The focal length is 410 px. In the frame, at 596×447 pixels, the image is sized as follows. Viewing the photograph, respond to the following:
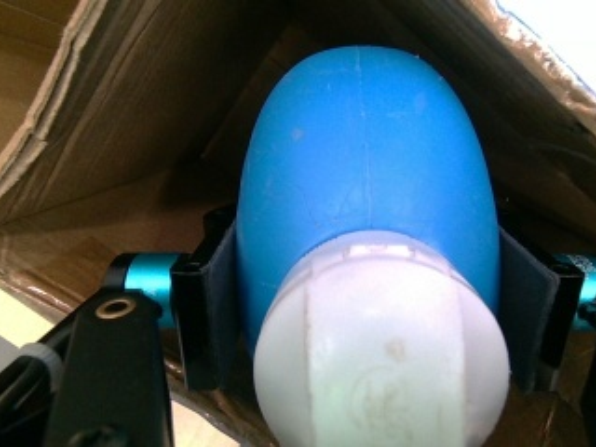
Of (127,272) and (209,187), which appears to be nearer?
(127,272)

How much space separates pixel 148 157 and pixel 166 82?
0.120ft

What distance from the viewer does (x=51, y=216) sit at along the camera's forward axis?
0.341ft

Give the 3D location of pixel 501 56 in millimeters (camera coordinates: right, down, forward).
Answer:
(37, -31, 72)

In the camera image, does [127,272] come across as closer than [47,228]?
Yes

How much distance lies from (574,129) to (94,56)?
3.60 inches

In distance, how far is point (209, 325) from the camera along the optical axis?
7.7 centimetres

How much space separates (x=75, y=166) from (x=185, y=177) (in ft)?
0.29

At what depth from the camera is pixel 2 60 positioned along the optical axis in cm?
16.8

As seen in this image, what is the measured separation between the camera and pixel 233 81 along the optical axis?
0.19 m

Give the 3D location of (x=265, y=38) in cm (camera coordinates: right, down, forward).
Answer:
(-1.5, -8.7, 19.1)

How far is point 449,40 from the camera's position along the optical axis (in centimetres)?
8.5

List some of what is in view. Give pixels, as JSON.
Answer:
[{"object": "blue bulb", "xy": [365, 177]}]

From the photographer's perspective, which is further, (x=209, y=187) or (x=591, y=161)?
(x=209, y=187)

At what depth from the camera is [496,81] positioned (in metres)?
0.08

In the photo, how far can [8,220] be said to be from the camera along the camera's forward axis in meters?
0.09

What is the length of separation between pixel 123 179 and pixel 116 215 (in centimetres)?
2.0

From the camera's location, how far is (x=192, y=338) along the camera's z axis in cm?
7.7
